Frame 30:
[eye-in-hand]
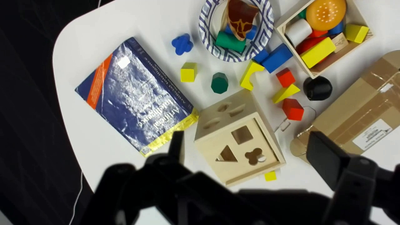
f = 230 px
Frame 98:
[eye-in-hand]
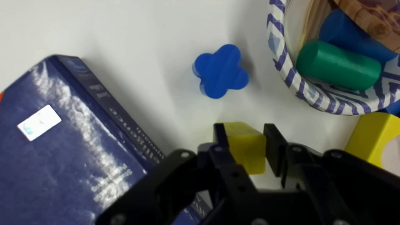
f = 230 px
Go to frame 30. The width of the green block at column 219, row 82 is 1.5 inches.
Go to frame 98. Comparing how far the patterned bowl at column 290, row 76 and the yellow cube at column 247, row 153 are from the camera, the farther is the patterned bowl.
